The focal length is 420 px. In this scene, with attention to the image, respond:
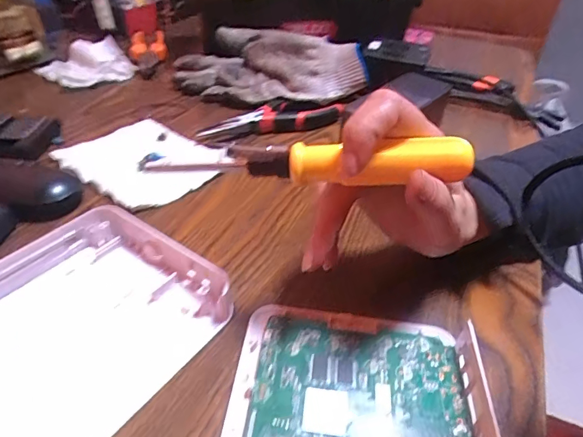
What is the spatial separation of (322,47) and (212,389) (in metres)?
0.418

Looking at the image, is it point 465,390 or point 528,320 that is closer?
point 465,390

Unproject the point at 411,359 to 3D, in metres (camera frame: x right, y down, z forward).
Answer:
(0.065, 0.077, 0.230)

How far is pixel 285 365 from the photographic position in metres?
0.223

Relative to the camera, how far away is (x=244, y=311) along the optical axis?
0.262 meters

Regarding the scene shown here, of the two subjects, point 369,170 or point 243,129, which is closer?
point 369,170

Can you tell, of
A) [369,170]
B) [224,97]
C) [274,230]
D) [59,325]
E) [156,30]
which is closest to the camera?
[369,170]

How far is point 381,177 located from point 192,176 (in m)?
0.273

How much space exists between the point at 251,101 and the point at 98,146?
168 mm

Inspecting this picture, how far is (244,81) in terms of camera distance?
47.6cm

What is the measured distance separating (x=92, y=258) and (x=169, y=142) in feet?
0.531

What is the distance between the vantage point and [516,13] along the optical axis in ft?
3.647

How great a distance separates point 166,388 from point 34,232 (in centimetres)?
16.5

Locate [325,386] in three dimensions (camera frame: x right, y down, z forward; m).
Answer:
(0.017, 0.085, 0.215)

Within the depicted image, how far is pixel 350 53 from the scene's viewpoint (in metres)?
0.500

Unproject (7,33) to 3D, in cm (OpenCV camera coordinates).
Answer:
(-31.2, -20.3, 46.7)

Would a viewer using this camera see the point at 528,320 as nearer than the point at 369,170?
No

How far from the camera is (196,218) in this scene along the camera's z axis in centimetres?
32.5

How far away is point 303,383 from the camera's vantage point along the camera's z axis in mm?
215

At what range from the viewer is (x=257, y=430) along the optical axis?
195mm

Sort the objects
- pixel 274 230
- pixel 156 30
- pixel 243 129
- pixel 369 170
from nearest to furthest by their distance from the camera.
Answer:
pixel 369 170 → pixel 274 230 → pixel 243 129 → pixel 156 30

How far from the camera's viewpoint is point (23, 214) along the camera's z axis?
11.84 inches

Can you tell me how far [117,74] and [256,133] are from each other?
204mm
